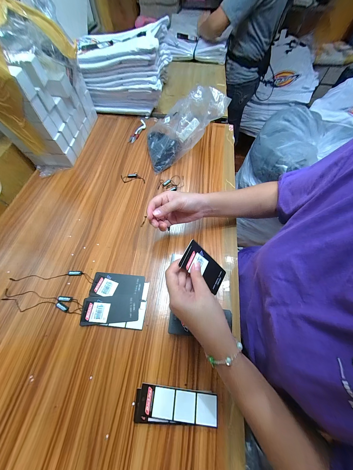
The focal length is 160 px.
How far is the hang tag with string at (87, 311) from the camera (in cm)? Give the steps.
Endpoints: (2, 300), (139, 305)
True span ≈ 27.3 cm
Apparent span = √((139 − 2)² + (305 − 300)²) = 137 px
Distance from the camera = focal length × true span / apparent span = 160 × 27.3 / 137 = 31.9 cm
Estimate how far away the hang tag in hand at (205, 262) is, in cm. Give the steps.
Endpoints: (184, 252), (222, 282)
True span ≈ 8.2 cm
Apparent span = √((222 − 184)² + (282 − 252)²) = 48 px
Distance from the camera = focal length × true span / apparent span = 160 × 8.2 / 48 = 27.3 cm
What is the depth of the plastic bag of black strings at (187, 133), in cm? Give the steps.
Endpoints: (151, 165), (225, 95)
True span ≈ 29.9 cm
Apparent span = √((225 − 151)² + (165 − 95)²) = 102 px
Distance from the camera = focal length × true span / apparent span = 160 × 29.9 / 102 = 46.9 cm
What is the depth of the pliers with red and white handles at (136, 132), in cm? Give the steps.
Endpoints: (144, 121), (131, 143)
True span ≈ 9.3 cm
Apparent span = √((144 − 131)² + (143 − 121)²) = 26 px
Distance from the camera = focal length × true span / apparent span = 160 × 9.3 / 26 = 57.2 cm
